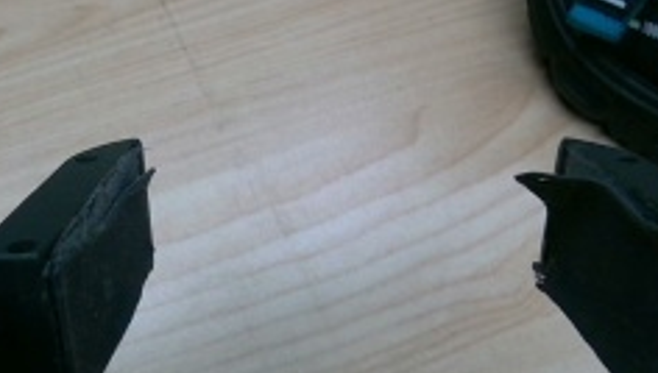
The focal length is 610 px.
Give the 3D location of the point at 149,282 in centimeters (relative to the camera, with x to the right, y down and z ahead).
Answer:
(-5.4, 2.9, 18.1)

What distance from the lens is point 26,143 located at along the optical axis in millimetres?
204

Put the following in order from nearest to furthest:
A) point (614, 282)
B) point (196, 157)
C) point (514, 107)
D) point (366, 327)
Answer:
point (614, 282), point (366, 327), point (196, 157), point (514, 107)

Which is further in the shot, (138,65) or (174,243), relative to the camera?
(138,65)

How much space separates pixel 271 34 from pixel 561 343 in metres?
0.153

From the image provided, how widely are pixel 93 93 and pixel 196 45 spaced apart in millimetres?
43

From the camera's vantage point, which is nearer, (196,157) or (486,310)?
(486,310)

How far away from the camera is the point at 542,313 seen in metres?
0.186

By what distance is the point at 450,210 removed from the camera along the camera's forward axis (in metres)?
0.204

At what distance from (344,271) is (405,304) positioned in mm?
21

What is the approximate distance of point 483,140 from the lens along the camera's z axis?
22.0 centimetres

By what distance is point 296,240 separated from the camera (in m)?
0.193

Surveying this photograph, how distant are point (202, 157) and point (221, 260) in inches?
1.57

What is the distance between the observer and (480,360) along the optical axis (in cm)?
17.7

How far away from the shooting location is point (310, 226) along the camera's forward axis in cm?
19.6

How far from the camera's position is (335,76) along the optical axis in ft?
0.759

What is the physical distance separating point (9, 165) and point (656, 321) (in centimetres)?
19.3

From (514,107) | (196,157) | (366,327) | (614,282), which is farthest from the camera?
(514,107)

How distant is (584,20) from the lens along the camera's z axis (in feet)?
0.672

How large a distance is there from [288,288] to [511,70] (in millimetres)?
126

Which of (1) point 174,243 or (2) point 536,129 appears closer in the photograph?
(1) point 174,243

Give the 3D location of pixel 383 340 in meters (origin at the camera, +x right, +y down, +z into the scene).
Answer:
(0.016, 0.045, 0.178)

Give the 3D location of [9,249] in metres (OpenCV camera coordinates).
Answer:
(-0.039, 0.008, 0.073)
